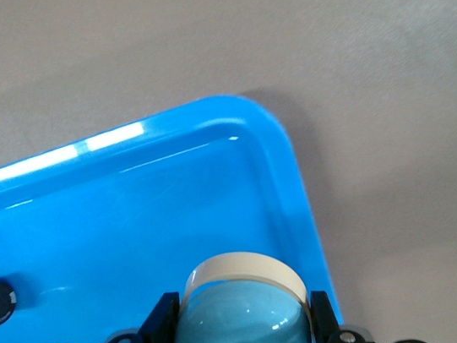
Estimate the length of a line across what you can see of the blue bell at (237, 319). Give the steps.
Real size ~ 5.4 cm
Endpoints: (178, 319), (311, 319)
Apparent size = 311 - 178 = 133 px
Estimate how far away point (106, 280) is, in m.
0.23
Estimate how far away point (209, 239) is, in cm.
21.4
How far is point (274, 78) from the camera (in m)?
0.19
